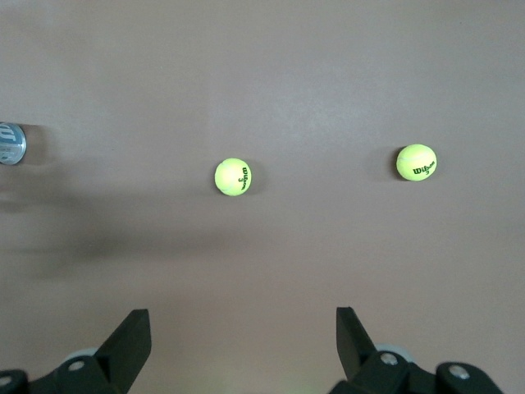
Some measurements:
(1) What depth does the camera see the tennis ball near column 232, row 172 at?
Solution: 21.9 inches
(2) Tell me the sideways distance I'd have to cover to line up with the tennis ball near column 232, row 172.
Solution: left by 1.6 inches
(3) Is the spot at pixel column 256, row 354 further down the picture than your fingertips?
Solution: yes
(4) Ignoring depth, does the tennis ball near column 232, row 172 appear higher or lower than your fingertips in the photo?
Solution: higher
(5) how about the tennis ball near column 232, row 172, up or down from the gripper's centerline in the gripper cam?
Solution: up
